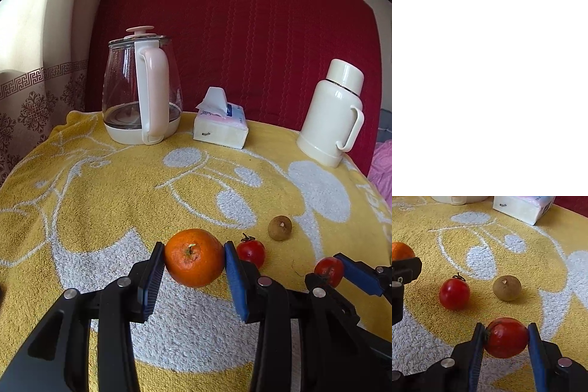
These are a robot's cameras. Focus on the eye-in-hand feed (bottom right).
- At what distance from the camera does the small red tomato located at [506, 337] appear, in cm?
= 10.5
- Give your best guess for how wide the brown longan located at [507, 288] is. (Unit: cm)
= 2.9
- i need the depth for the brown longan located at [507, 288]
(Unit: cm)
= 17.4
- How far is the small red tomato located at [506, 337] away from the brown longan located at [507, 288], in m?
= 0.074
